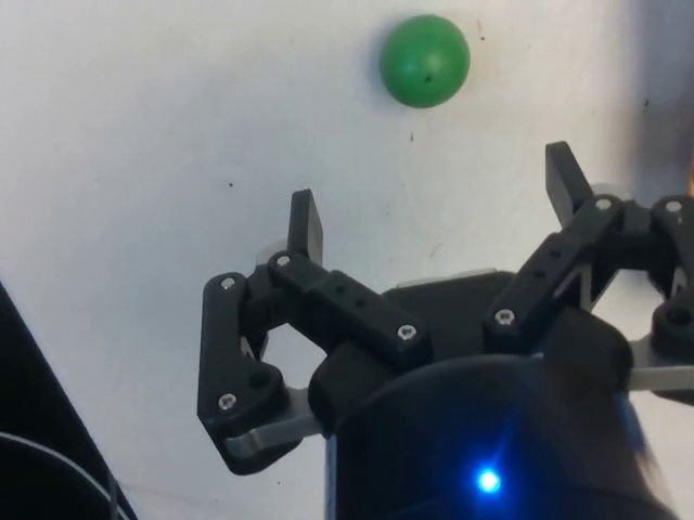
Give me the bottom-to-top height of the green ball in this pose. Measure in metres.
0.04 metres

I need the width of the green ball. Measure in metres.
0.04 metres

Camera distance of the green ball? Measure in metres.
0.31 metres

